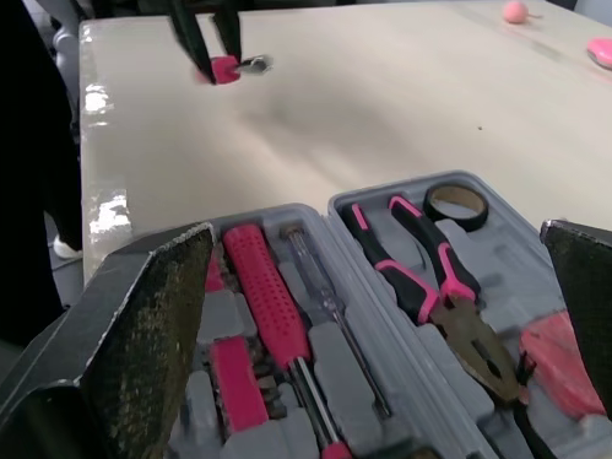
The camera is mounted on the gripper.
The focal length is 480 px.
Q: Now find how far the spot at pixel (567, 458) is from the spot at pixel (386, 358).
A. 2.4 inches
B. 4.8 inches
C. 3.4 inches
D. 1.7 inches
A: C. 3.4 inches
Q: Report the depth value at the spot at pixel (356, 383).
A. 32.9 inches
B. 17.0 inches
C. 8.8 inches
A: C. 8.8 inches
Q: camera to the spot at pixel (394, 270) distance pls
A. 21.2 inches
B. 10.7 inches
A: B. 10.7 inches
Q: Can you tell if the spot at pixel (136, 454) is closer to the camera than the spot at pixel (485, 319)?
A. Yes
B. No
A: A. Yes
Q: Compute the depth of the spot at pixel (386, 358) in camera coordinates.
A. 4.4 inches
B. 9.1 inches
A: B. 9.1 inches
